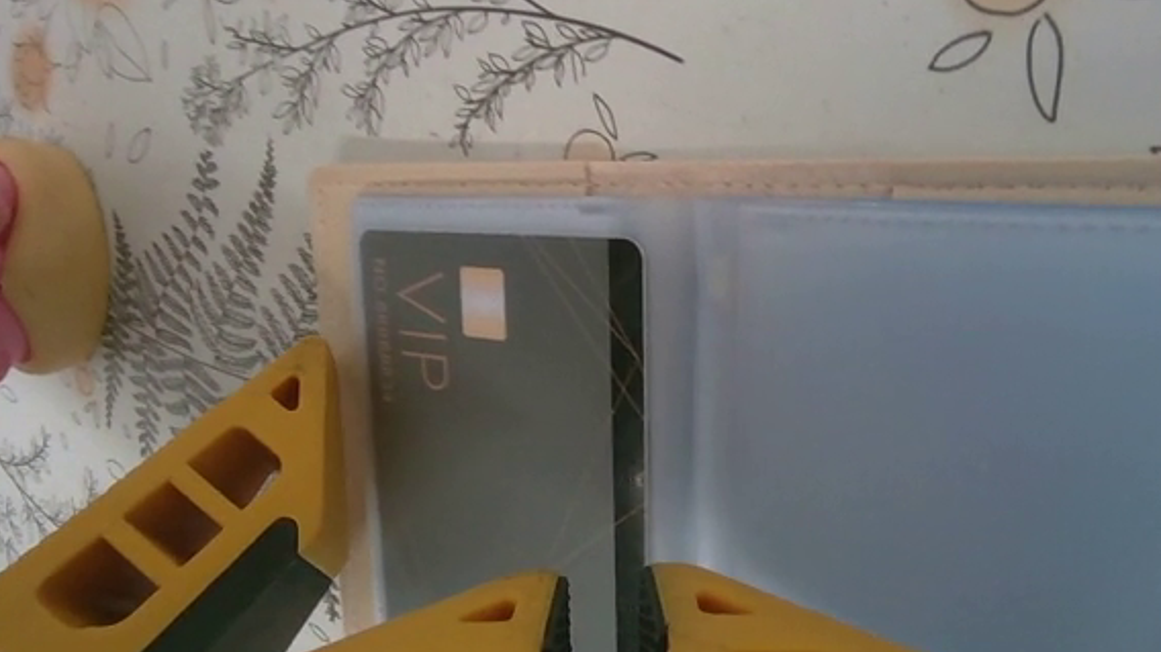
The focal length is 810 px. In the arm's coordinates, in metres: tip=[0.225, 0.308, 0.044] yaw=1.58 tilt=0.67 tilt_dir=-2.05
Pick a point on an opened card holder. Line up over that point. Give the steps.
Opened card holder: at (926, 436)
Spot straight below the gripper: (705, 533)
Gap right in the image ≈ 0.028 m
Gap up in the image ≈ 0.019 m
Image right, in the arm's axes = (cos(yaw), sin(yaw)) = (cos(1.58), sin(1.58)) = (-0.009, 1.000)
Image up, in the arm's axes = (-sin(yaw), cos(yaw)) = (-1.000, -0.009)
Move = gap right × image right + gap up × image up = 0.028 × (-0.009, 1.000) + 0.019 × (-1.000, -0.009) = (-0.019, 0.028) m
New position = tip + move = (0.225, 0.308) + (-0.019, 0.028) = (0.206, 0.336) m
Length of the move = √((-0.019)² + 0.028²) = 0.034 m
Lined up already (within 0.02 m)? 0.034 ≥ 0.02, so no
